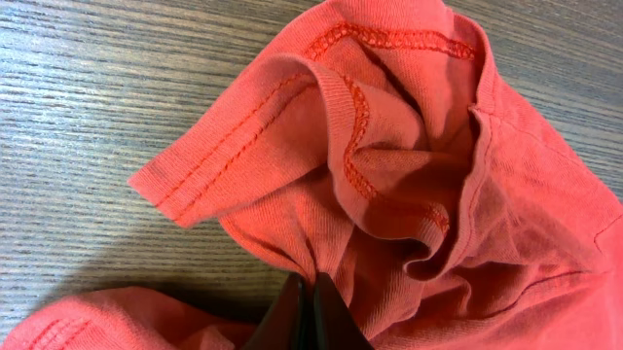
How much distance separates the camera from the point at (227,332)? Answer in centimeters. 10.5
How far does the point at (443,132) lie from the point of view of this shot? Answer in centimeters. 11.4
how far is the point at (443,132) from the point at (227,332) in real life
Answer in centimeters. 10.2
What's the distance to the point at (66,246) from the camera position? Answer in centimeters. 9.6
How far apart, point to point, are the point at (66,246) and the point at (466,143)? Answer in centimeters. 13.8
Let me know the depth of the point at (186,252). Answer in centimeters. 10.6
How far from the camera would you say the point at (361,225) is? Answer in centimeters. 10.7
